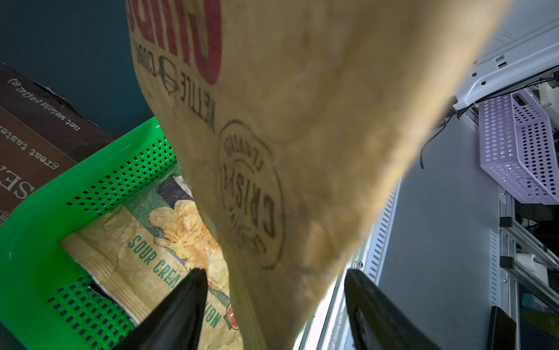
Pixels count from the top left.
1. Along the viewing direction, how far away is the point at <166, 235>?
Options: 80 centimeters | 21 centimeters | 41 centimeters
21 centimeters
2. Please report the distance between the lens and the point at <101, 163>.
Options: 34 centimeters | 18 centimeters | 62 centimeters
18 centimeters
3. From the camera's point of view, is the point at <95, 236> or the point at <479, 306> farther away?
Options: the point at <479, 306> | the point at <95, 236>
the point at <479, 306>
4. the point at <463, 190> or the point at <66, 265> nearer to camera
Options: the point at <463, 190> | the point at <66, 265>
the point at <66, 265>
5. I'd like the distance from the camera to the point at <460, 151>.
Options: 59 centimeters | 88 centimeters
59 centimeters
